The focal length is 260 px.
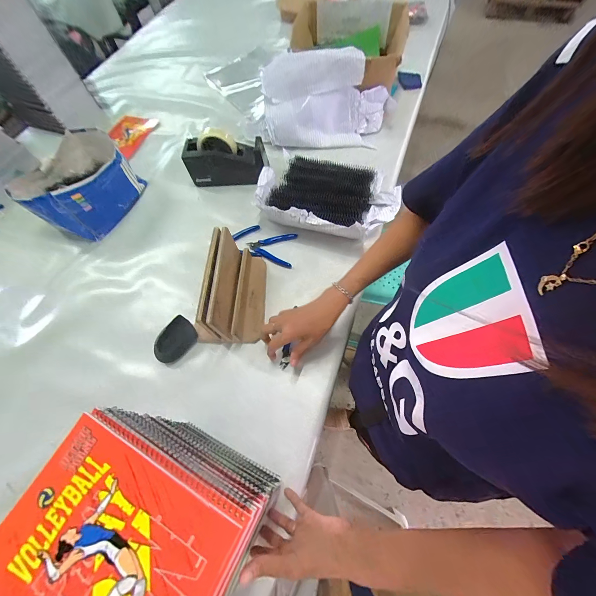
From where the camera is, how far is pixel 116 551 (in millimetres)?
230

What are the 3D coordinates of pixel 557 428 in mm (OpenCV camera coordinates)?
(152, 77, 155)

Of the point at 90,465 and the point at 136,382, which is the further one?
the point at 136,382

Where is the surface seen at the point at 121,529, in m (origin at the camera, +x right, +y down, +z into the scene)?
(-0.158, 0.207, 0.236)

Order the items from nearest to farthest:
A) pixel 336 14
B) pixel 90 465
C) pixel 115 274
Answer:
pixel 90 465
pixel 115 274
pixel 336 14

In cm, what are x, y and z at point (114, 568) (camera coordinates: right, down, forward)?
(-15.6, 23.1, 22.5)

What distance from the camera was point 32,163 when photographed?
72.8 centimetres

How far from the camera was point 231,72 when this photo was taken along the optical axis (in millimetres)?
942

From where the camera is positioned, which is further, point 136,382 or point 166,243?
point 166,243

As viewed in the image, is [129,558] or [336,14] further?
[336,14]

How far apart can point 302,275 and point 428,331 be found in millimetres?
352

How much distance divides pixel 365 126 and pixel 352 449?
1.190 m

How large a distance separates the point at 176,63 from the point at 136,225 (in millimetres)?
732

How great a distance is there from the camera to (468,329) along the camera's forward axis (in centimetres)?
22.6

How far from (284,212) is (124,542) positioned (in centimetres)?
53.1

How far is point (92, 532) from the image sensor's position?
236 mm

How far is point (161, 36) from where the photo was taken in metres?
1.055

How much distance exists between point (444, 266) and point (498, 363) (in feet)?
0.318

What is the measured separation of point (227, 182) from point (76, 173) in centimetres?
36.4

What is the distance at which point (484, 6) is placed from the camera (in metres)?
1.756

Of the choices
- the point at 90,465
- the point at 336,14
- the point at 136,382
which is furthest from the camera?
the point at 336,14

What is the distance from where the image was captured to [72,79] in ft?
2.532

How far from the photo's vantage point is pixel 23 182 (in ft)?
1.918
